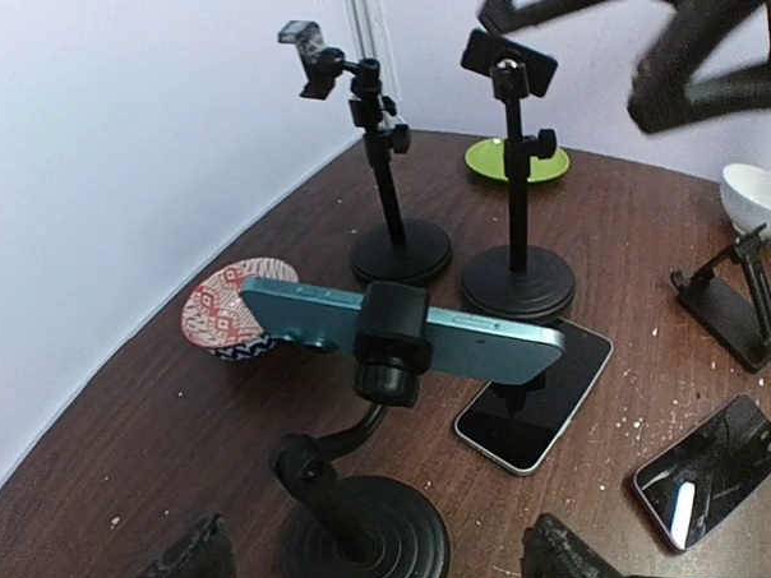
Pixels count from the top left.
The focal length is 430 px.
If you cut the picture in two and binned the half without the part of the phone stand at (738, 322), which half, left or right, did you bin?
=> Left
If I push the phone stand at (738, 322) from its left side, will it move toward the centre or away from the centre of the photo?
=> Away from the centre
